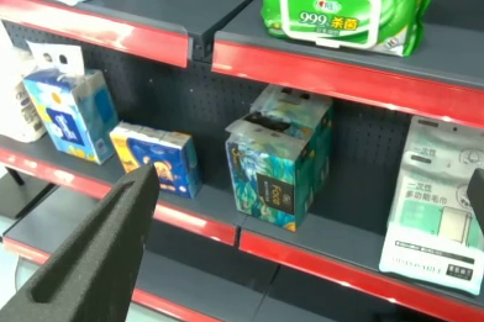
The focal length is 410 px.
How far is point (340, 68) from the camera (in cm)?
46.5
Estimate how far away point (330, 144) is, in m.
0.794
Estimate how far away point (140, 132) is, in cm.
74.2
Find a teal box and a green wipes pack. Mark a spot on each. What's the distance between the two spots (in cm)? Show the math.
Teal box: at (70, 98), depth ≈ 75.6 cm
Green wipes pack: at (333, 8), depth ≈ 43.7 cm
Offset across the image ≈ 45.5 cm
Depth offset = 75.6 − 43.7 = 31.9 cm
Total distance = √(offset across the image² + depth offset²) = √(45.5² + 31.9²) = 55.6 cm
